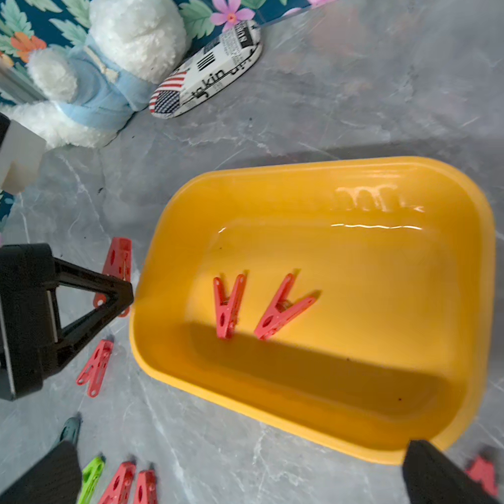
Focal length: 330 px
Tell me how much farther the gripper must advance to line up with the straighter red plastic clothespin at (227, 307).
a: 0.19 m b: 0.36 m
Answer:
a
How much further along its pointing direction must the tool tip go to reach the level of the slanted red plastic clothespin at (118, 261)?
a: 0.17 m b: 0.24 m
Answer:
a
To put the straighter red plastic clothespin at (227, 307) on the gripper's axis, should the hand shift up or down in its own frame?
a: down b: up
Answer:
a
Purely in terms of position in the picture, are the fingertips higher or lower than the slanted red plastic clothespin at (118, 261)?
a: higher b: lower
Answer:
b
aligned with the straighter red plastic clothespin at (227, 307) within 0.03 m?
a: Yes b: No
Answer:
b
